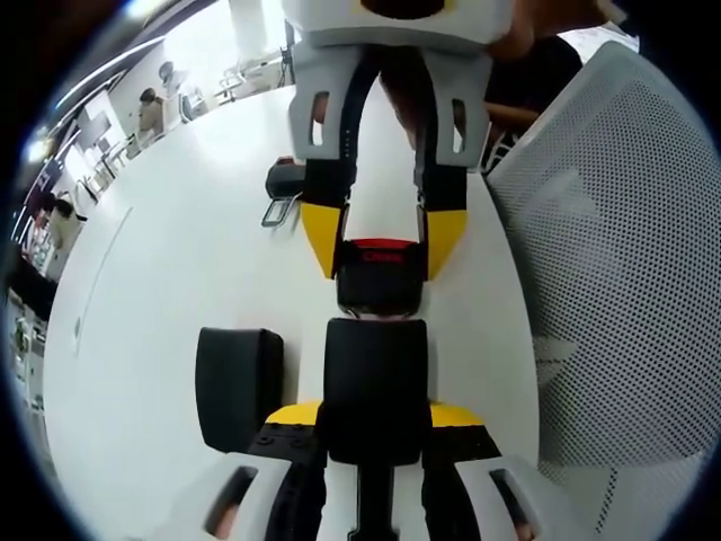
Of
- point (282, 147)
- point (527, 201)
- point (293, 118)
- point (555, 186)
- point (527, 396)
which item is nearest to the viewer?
point (293, 118)

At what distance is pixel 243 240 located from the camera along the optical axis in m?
0.173

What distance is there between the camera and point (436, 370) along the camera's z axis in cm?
12.8

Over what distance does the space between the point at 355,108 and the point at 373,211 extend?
0.094 meters

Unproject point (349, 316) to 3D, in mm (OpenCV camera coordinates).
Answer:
(-14, 18, 144)

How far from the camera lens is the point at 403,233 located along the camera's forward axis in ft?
0.561

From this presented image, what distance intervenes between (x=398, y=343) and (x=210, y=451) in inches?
5.72

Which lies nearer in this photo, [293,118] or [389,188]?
[293,118]

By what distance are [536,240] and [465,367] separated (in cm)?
12.0

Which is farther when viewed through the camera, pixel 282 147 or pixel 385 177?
pixel 282 147

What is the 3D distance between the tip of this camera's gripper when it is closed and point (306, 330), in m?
0.059

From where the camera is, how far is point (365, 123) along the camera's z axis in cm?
25.8

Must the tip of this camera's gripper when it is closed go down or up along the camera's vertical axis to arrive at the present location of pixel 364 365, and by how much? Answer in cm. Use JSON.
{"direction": "up", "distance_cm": 2.5}

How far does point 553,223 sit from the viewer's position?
0.471 ft

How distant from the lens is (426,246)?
0.401ft

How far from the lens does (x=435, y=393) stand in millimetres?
122

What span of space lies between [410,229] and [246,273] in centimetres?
12.7

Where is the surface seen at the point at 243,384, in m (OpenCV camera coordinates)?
(-0.064, 0.049, 0.100)

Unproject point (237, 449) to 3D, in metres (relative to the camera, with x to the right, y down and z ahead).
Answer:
(-0.068, 0.082, 0.086)

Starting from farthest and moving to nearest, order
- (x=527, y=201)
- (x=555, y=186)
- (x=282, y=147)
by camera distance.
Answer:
(x=282, y=147)
(x=527, y=201)
(x=555, y=186)

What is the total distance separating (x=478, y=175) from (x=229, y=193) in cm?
25.6

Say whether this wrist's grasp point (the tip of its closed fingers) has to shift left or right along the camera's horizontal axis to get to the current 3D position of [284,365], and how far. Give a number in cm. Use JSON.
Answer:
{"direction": "left", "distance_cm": 5.6}

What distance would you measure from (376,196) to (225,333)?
152 mm

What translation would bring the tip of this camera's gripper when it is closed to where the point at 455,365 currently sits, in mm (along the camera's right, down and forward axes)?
(45, -12, 13)

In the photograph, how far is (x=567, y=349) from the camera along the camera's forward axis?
0.404 ft

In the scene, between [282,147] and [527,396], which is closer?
[527,396]

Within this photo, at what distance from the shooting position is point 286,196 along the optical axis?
18.5 centimetres
